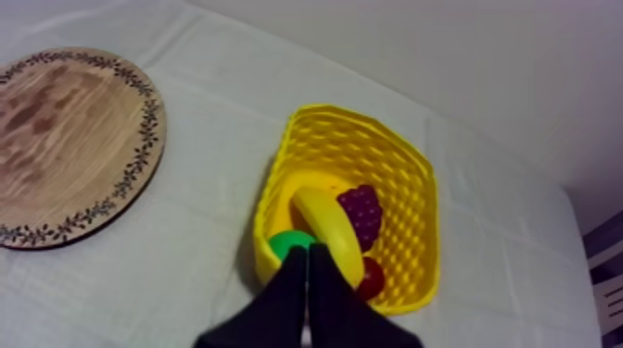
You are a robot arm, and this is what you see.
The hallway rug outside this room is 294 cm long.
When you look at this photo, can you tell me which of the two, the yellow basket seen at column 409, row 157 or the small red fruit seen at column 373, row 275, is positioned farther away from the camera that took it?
The yellow basket
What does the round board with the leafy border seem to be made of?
It seems to be made of wood.
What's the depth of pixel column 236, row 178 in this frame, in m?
0.413 m
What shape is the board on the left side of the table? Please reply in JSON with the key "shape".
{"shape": "round"}
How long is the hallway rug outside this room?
The hallway rug is 294 cm long.
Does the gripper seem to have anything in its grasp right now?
No, the gripper doesn't appear to be holding anything.
